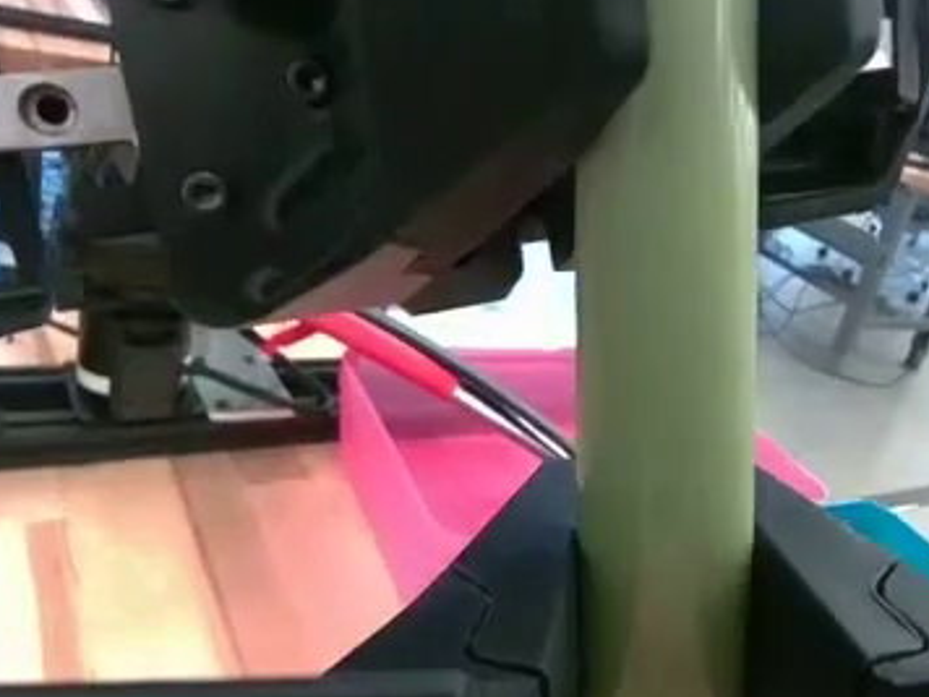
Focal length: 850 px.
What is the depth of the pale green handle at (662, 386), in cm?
7.6
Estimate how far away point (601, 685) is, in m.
0.084
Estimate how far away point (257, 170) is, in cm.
10.5
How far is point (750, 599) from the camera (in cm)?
8.3
